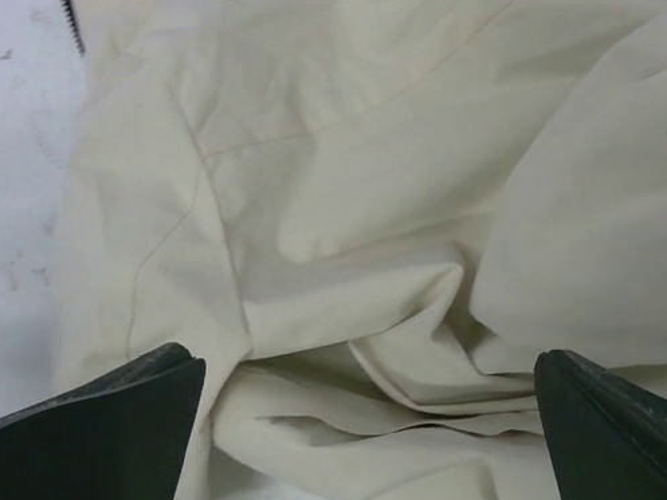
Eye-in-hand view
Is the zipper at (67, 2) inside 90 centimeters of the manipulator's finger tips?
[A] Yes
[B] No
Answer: [A]
